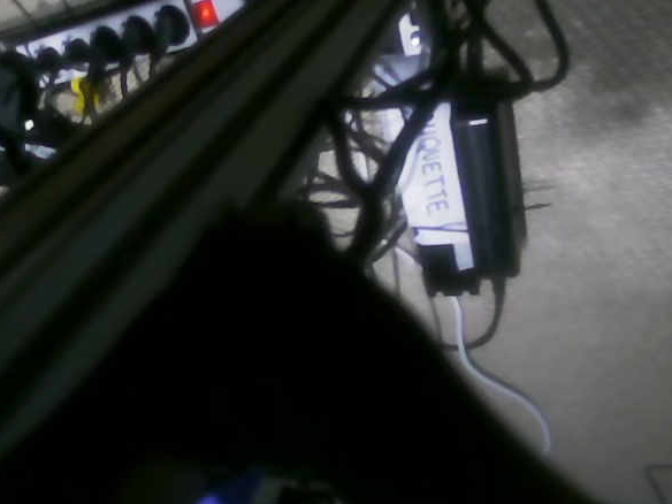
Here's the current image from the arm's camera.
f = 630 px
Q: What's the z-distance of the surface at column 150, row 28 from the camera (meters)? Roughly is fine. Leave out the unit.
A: 0.64
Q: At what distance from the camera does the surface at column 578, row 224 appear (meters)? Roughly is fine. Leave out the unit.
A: 0.68
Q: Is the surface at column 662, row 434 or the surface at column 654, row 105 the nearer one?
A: surface at column 654, row 105
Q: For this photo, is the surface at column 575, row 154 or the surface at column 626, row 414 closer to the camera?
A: surface at column 575, row 154
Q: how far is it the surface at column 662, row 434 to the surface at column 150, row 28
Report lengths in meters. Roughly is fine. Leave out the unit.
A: 0.75
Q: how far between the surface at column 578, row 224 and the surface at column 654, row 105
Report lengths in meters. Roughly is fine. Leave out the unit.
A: 0.13
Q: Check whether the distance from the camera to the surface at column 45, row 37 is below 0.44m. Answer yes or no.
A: No.
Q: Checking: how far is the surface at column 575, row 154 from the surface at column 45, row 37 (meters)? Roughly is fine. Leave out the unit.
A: 0.57
